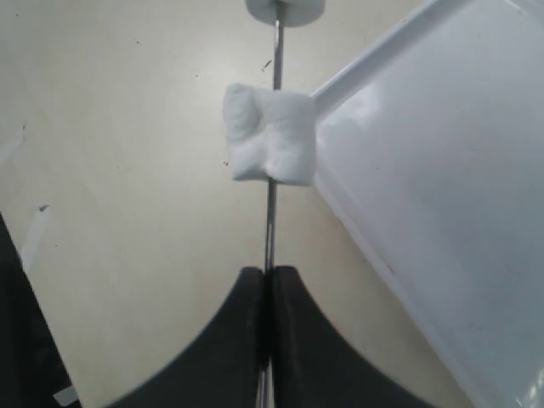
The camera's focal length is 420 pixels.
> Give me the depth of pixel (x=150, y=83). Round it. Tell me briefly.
Estimated at 0.39 m.
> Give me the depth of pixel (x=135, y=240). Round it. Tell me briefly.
Estimated at 0.35 m.
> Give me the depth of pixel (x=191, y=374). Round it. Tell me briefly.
Estimated at 0.07 m.
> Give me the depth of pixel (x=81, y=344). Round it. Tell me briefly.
Estimated at 0.34 m.
